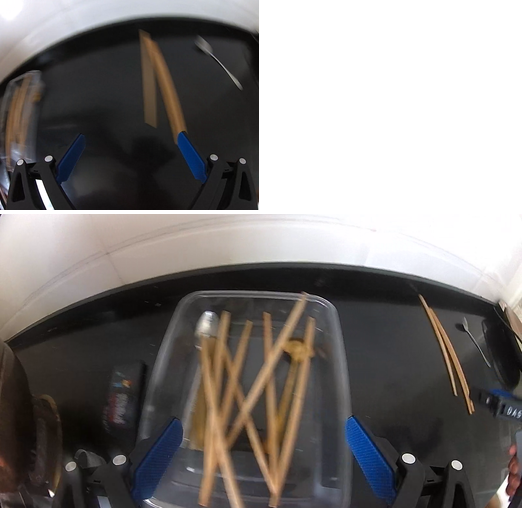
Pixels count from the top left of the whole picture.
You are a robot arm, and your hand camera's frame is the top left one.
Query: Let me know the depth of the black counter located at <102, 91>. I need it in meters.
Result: approx. 0.203 meters
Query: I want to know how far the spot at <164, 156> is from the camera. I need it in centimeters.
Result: approx. 15.7 centimeters
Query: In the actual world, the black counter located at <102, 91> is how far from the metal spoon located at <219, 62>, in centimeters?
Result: approx. 26.3 centimeters
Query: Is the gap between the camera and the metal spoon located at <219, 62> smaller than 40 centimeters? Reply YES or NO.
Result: YES
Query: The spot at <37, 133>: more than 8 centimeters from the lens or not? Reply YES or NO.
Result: YES
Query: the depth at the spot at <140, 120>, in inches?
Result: approx. 7.0 inches
